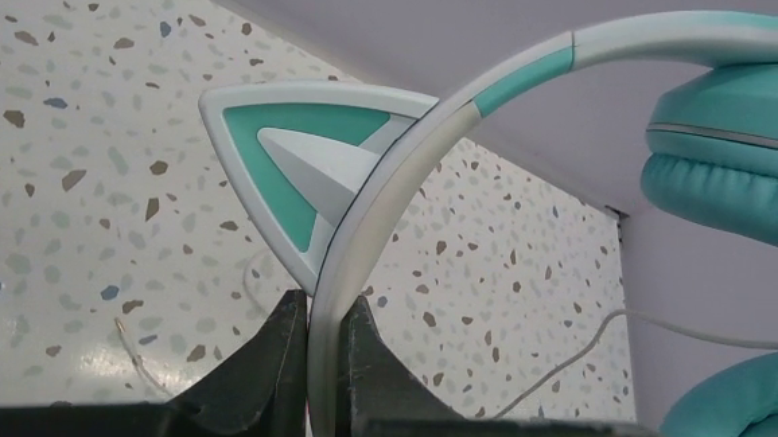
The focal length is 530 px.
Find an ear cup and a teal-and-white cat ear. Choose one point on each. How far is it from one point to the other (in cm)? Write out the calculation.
Ear cup: pixel (711, 174), depth: about 11.8 cm
Teal-and-white cat ear: pixel (298, 144), depth: about 12.0 cm
Offset in the image plane: about 9.4 cm
Depth offset = 12.0 - 11.8 = 0.2 cm
Total distance = sqrt(offset in the image plane^2 + depth offset^2) = sqrt(9.4^2 + 0.2^2) = 9.4 cm
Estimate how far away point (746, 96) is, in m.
0.113
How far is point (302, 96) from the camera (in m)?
0.118
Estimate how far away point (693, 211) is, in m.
0.123
